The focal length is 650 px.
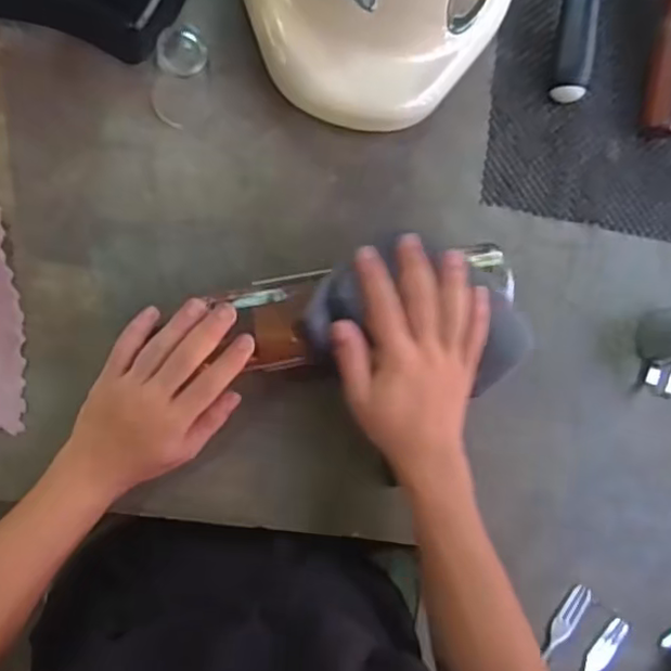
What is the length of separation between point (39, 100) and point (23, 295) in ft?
0.481

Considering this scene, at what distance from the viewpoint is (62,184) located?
508 millimetres

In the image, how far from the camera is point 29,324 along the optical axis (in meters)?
0.486

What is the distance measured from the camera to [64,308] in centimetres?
49.5

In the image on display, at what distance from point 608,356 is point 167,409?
1.254 ft

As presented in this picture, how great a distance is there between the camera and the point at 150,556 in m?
0.449

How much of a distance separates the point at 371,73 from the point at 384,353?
210 mm

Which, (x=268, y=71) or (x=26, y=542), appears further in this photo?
(x=268, y=71)

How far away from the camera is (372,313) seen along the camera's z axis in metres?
0.470

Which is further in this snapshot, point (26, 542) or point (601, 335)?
point (601, 335)

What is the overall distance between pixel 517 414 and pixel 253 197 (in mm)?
281

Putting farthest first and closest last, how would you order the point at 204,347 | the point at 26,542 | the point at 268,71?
the point at 268,71 → the point at 204,347 → the point at 26,542

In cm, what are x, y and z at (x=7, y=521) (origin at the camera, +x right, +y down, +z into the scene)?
(-22.0, 12.4, 39.4)

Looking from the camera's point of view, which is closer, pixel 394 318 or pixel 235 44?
pixel 394 318

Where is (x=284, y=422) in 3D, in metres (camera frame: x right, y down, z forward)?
(-0.044, 0.075, 0.525)

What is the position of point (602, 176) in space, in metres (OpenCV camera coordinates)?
(0.217, -0.121, 0.607)

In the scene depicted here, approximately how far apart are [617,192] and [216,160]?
1.107ft

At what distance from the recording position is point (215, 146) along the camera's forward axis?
535mm

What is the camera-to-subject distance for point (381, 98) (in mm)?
543

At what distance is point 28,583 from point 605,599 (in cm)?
47.9

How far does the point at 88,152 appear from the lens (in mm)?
518

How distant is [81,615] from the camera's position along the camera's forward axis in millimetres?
408

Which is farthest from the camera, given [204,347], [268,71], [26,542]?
[268,71]
